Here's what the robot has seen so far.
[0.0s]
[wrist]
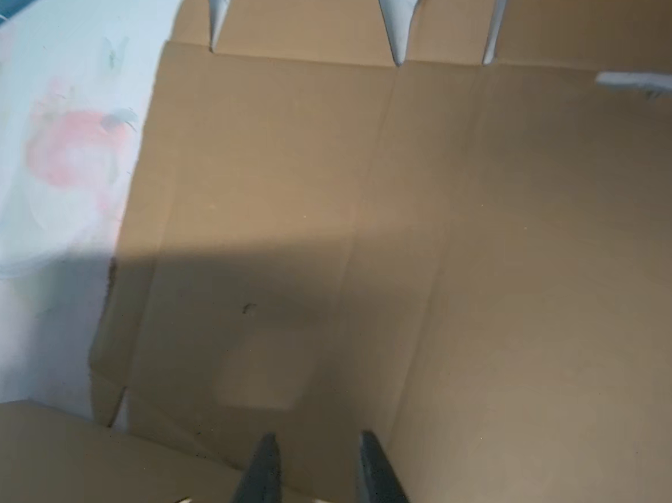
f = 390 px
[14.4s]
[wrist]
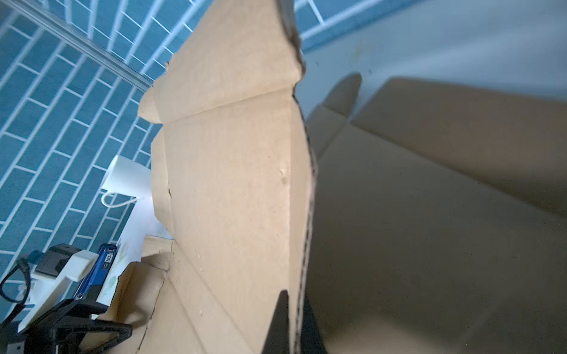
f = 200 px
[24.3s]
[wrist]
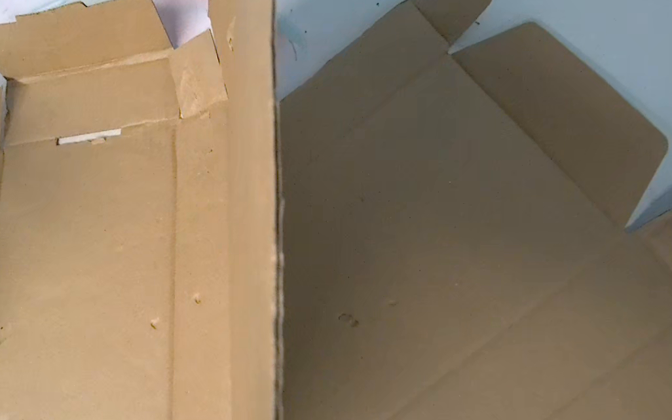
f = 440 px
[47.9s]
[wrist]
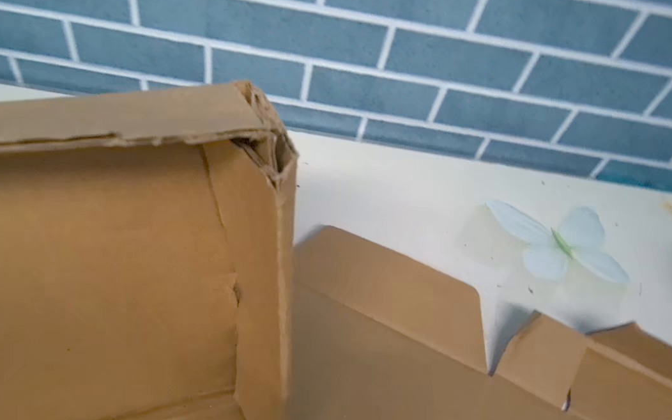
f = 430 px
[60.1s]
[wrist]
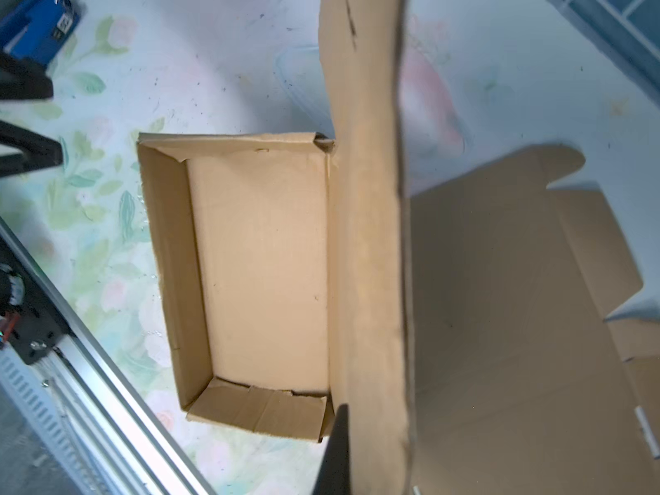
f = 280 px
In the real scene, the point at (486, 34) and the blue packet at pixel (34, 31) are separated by 0.59 meters, point to point.
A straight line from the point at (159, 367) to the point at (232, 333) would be 0.13 meters long.
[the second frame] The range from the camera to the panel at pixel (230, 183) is 0.13 meters.
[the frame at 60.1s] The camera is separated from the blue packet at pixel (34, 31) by 0.41 meters.
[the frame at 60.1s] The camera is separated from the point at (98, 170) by 0.42 meters.
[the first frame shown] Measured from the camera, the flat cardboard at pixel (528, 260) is 0.20 meters away.
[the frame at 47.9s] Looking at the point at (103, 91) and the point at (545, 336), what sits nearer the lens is the point at (545, 336).
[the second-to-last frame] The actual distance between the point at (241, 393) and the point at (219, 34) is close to 0.30 meters.
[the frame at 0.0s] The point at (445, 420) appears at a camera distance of 0.22 meters.
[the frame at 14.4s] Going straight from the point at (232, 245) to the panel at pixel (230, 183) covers 0.04 meters.
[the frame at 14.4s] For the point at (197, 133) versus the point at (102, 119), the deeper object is the point at (102, 119).
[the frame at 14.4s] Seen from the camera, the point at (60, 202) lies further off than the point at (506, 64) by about 0.43 meters.
